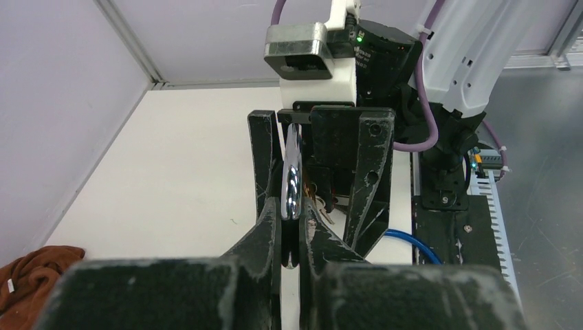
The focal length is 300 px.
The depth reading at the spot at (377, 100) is 28 cm.
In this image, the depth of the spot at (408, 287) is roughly 3 cm.
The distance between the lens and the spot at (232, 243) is 52 cm.
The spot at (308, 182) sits 25 cm from the camera.
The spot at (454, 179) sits 50 cm from the camera.
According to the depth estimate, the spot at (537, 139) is 52 cm from the camera.
